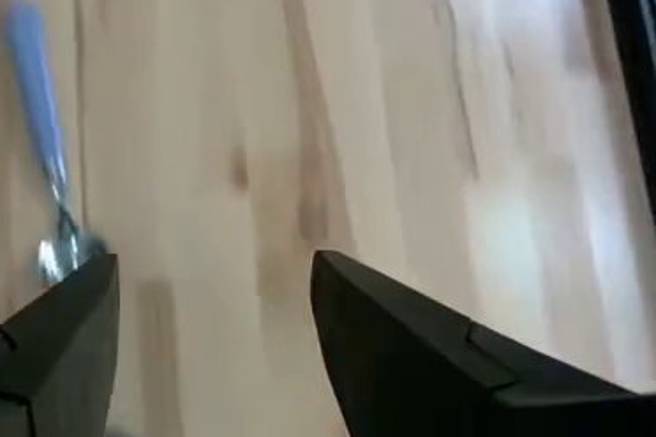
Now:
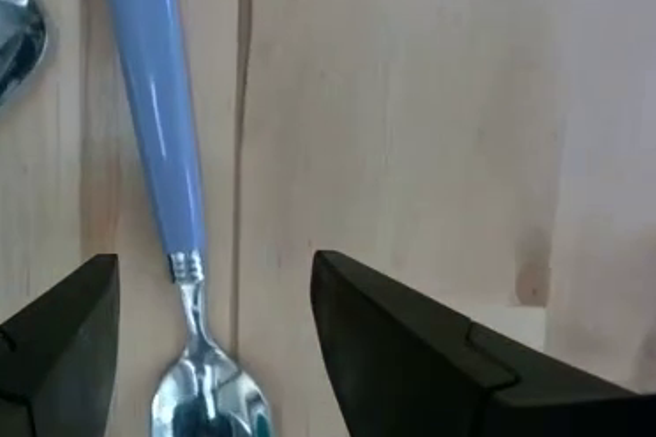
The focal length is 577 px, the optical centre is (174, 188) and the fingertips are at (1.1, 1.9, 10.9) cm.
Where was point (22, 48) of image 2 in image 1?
out of view
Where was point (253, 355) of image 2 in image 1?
[97, 228]
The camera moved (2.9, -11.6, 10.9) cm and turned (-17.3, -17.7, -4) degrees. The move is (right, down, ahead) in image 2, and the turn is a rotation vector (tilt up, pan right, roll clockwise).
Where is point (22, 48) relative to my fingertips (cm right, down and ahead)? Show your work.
Match in image 1: out of view, so can't triangulate
Estimated depth ~ 15.4 cm
Right of the camera = (x - centre x) * depth / focal length = (22 - 174) * 15.4 / 577 = -4.1 cm
Down from the camera = (y - centre y) * depth / focal length = (48 - 188) * 15.4 / 577 = -3.7 cm
Offset = (right, down, depth) - fingertips = (-4.1, -3.7, 15.4) - (1.1, 1.9, 10.9) = (-5.2, -5.6, 4.5) cm
Between the fingers? no
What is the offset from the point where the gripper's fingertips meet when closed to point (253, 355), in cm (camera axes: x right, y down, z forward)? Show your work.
Match in image 1: (97, 228)
Lens distortion: small
With the camera's turn undone = (97, 228) rotated by (17.3, 17.7, 4) degrees = (282, 50)
Parallax in y = 50 - 355 = -305 px
Pixels from centre = 50 - 188 = -138 px
Depth = (focal length * move down - pixels from centre * move ahead) / parallax = (577 * (-11.6) - (-138) * 10.9) / (-305) = (-6693.2 - (-1504.2)) / (-305) = -5189 / (-305) = 17.0 cm
Right of the camera = (x - centre x) * depth / focal length = (253 - 174) * 17.0 / 577 = 2.3 cm
Down from the camera = (y - centre y) * depth / focal length = (355 - 188) * 17.0 / 577 = 4.9 cm
Offset = (right, down, depth) - fingertips = (2.3, 4.9, 17.0) - (1.1, 1.9, 10.9) = (1.2, 3.0, 6.1) cm
Between the fingers? no
